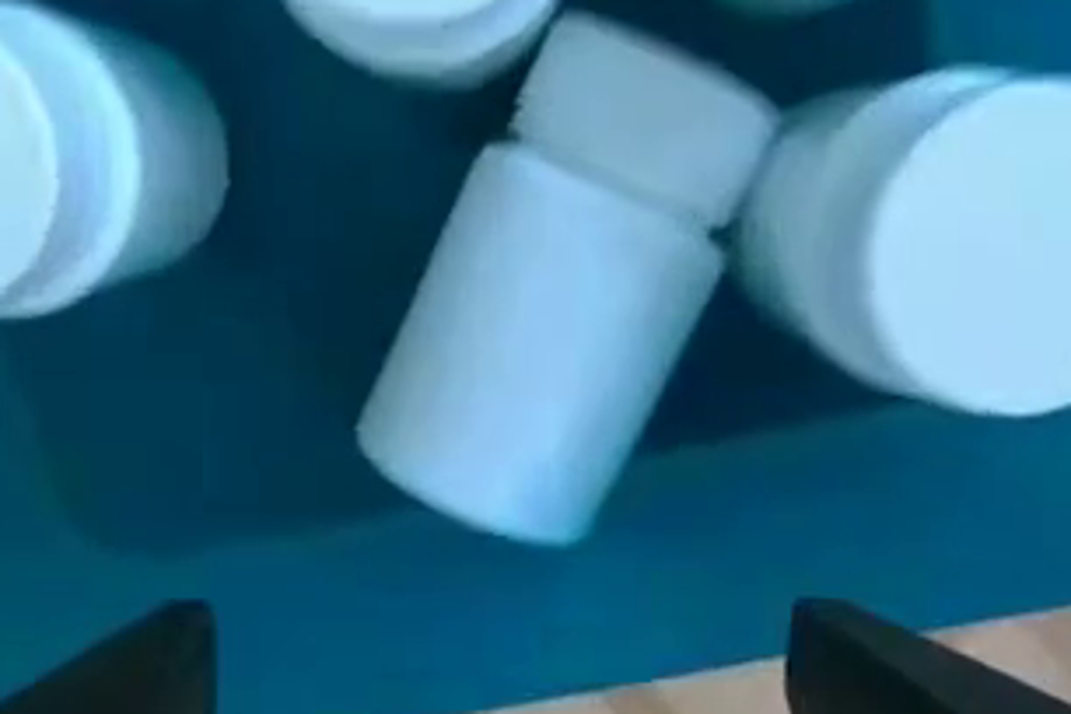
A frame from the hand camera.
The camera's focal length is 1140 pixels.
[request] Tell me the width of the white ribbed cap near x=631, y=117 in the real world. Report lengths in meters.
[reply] Something like 0.020 meters.
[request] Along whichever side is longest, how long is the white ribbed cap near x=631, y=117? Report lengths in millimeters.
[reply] It measures roughly 33 millimeters.
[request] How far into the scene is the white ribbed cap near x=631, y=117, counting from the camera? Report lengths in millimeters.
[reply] It's 154 millimeters away.
